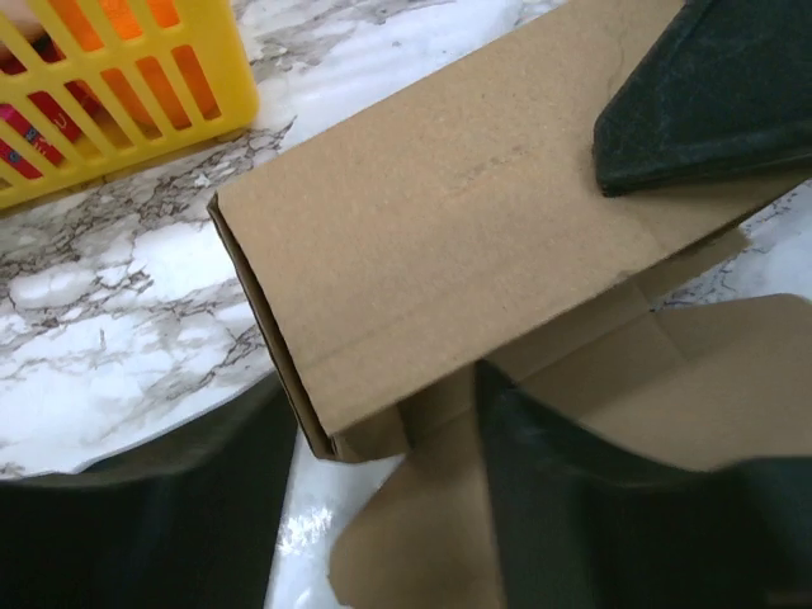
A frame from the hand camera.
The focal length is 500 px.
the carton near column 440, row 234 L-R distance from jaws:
right: 13 mm
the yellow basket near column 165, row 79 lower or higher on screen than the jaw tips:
higher
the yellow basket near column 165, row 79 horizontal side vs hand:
left
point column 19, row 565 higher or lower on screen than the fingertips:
lower
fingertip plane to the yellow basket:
125 mm
